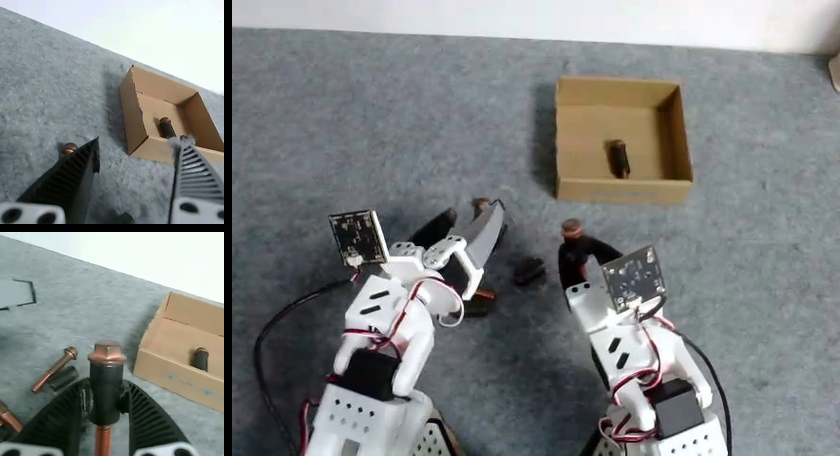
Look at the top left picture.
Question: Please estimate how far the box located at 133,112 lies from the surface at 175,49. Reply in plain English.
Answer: It comes to 9.6 inches.

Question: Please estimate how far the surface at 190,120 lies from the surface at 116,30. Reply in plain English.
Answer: Just about 9.2 inches.

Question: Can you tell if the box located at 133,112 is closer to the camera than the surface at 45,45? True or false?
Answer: true

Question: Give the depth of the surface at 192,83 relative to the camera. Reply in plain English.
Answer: Maybe 21.5 inches.

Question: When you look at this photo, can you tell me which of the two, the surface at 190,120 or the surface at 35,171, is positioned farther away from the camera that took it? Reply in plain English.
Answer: The farther one is the surface at 190,120.

